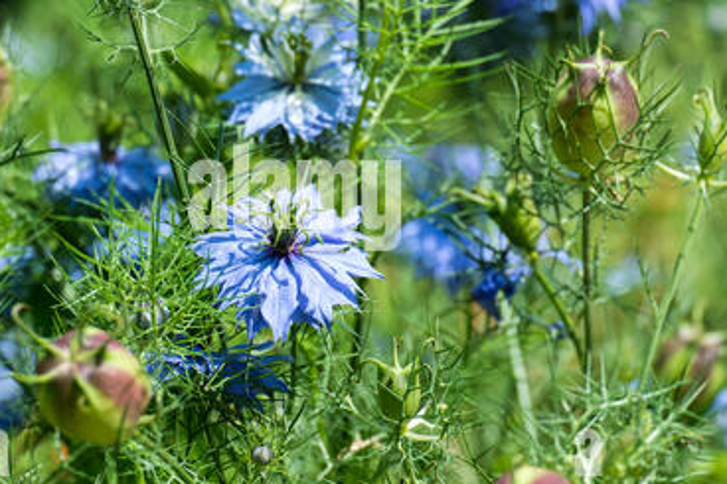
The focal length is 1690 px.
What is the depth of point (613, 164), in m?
0.390
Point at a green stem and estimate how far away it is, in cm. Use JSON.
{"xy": [149, 70], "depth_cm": 35.5}
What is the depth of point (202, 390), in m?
0.377
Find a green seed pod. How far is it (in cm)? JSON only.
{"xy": [593, 115], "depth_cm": 38.0}
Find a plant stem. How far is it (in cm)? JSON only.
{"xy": [674, 283], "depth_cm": 38.6}
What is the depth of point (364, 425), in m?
0.404
